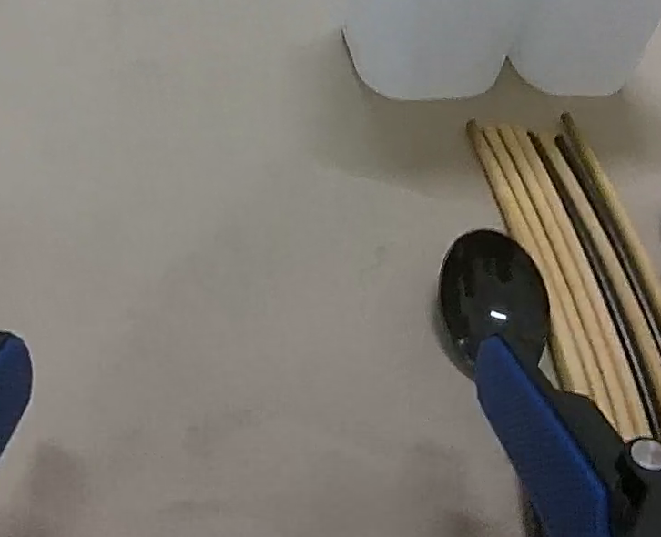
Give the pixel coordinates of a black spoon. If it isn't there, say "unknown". column 494, row 295
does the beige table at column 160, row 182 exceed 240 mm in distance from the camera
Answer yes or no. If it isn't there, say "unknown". no
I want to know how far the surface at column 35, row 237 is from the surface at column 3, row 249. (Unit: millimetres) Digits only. 12
